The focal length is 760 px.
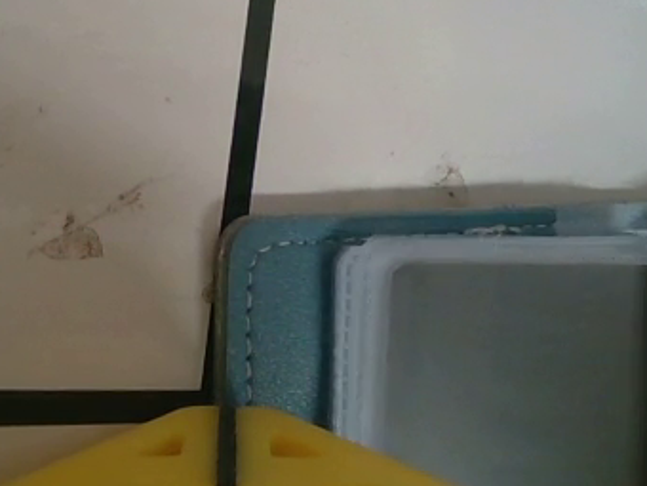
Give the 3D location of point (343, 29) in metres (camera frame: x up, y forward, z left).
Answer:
(0.030, 0.104, -0.003)

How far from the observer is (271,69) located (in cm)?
9.8

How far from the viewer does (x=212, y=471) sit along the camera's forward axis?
0.074m

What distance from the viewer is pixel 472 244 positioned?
11.1 cm

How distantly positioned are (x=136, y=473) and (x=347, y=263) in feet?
0.128

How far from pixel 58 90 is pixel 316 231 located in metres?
0.037

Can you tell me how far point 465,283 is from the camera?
11.2 cm

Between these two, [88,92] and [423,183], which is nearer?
[88,92]

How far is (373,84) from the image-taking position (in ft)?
0.354

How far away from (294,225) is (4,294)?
0.119ft

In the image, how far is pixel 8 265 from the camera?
0.261 ft

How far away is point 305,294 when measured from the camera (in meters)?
0.098

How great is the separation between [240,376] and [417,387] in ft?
0.090

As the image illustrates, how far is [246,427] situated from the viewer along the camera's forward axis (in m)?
0.085

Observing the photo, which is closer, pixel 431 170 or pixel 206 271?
pixel 206 271

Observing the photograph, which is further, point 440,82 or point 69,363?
point 440,82

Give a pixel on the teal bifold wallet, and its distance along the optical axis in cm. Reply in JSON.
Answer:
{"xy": [286, 321], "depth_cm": 9.8}

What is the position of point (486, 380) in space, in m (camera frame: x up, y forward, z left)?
(-0.020, 0.117, -0.023)
